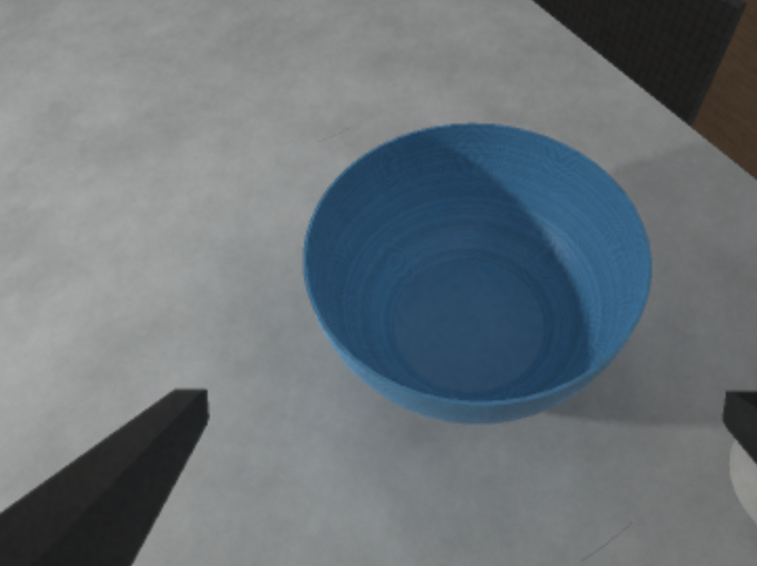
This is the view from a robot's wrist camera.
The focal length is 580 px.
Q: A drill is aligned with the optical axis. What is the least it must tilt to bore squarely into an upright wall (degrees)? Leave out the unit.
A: 57
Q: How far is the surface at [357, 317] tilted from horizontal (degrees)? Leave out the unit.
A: 55
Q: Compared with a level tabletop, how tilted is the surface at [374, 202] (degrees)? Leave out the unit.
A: 74
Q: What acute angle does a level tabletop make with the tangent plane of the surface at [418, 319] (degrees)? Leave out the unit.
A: 0
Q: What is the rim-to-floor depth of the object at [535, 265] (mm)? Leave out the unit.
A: 87
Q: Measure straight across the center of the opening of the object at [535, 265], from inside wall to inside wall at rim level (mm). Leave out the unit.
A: 175
